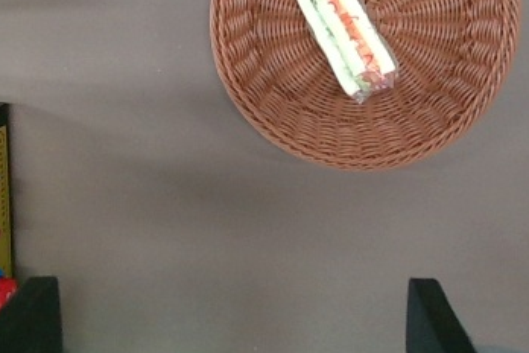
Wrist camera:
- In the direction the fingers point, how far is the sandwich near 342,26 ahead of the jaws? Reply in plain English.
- To be level with the sandwich near 342,26, the gripper must still advance 37.4 centimetres.
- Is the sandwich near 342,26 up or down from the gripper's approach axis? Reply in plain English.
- For pointing at the sandwich near 342,26, the required vertical shift in the gripper's own frame is up.
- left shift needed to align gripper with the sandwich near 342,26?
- No.
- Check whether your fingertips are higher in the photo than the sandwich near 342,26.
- No.
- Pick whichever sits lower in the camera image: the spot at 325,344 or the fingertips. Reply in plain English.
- In the camera image, the spot at 325,344 appears lower than the fingertips.
